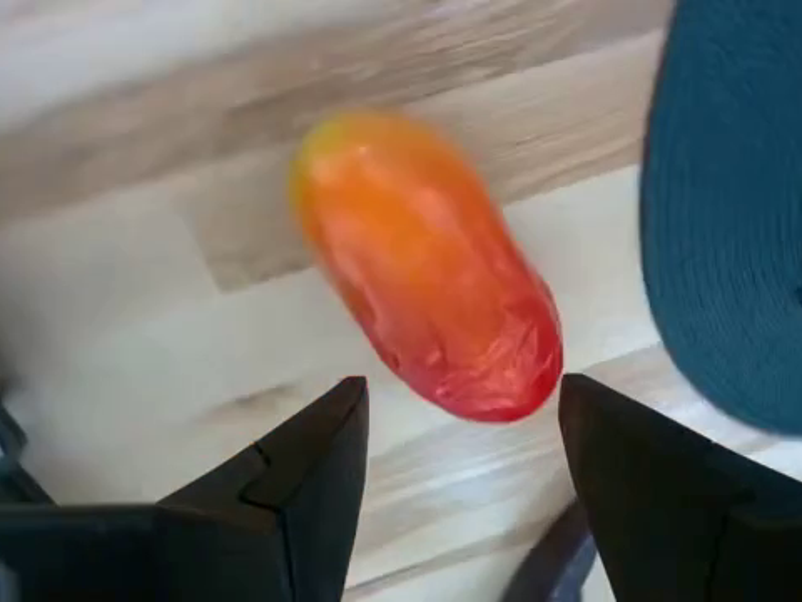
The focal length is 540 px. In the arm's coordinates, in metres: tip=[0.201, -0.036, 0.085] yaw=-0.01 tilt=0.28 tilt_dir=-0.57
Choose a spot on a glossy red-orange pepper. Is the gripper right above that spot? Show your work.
Glossy red-orange pepper: at (433, 276)
Going straight down, the gripper lands at: (415, 306)
Gap right in the image ≈ 0.005 m
Gap up in the image ≈ 0.008 m
Image right, in the arm's axes = (cos(yaw), sin(yaw)) = (cos(-0.01), sin(-0.01)) = (1.000, -0.010)
Image up, in the arm's axes = (-sin(yaw), cos(yaw)) = (0.010, 1.000)
Move = gap right · image right + gap up · image up = 0.005 · (1.000, -0.010) + 0.008 · (0.010, 1.000) = (0.005, 0.008) m
Goal = tip + move = (0.201, -0.036) + (0.005, 0.008) = (0.206, -0.028) m
Length of the move = √(0.005² + 0.008²) = 0.009 m
Lined up (within 0.02 m)? 0.009 < 0.02, so yes
